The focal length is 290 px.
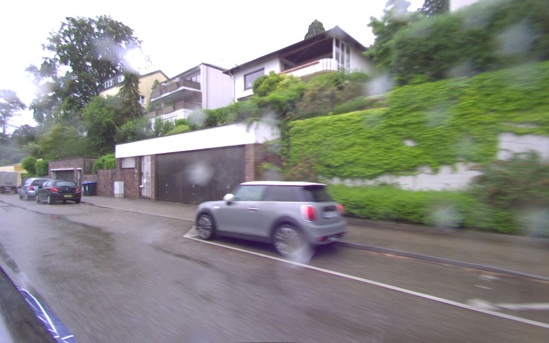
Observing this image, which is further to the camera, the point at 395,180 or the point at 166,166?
the point at 166,166

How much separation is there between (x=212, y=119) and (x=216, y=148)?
2.26 metres

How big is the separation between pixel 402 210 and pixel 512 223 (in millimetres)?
2284

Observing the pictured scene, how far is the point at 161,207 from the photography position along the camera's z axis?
47.5 feet

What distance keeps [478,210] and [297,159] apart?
694 centimetres

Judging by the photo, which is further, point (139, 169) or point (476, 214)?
point (139, 169)

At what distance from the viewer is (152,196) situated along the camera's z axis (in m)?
17.1

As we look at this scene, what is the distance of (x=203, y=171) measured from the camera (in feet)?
46.1

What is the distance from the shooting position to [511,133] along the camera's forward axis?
769cm

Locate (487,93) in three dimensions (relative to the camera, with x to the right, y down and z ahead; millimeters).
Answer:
(6100, -2104, 8022)

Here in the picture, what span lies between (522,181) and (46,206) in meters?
20.6

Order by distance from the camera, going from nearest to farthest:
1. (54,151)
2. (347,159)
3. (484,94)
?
(484,94) < (347,159) < (54,151)

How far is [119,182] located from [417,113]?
19.3m

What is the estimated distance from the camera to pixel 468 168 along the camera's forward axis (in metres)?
8.33

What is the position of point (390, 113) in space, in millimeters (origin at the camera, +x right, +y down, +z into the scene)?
(4090, -1909, 9730)

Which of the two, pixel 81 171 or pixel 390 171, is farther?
pixel 81 171

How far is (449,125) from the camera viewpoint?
858 centimetres

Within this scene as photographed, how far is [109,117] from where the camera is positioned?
37.7m

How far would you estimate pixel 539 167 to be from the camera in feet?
23.1

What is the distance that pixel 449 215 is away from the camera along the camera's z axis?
6.98 metres

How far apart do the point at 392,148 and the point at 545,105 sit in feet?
12.7

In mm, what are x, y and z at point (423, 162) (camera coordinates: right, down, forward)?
(4884, -250, 9076)

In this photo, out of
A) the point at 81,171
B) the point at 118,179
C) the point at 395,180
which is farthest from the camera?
the point at 81,171
